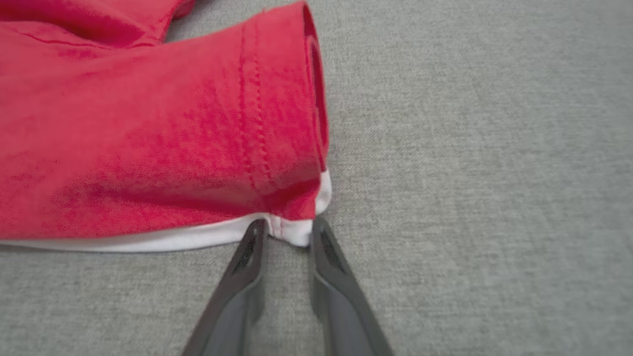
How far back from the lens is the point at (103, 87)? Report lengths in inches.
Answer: about 3.5 in
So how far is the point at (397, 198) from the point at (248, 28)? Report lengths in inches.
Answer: about 2.6 in
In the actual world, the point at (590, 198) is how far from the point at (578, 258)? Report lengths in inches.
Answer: about 0.9 in
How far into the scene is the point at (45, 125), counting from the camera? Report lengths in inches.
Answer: about 3.3 in
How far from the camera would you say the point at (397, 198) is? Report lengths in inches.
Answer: about 4.0 in
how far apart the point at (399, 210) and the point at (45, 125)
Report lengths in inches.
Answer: about 4.3 in
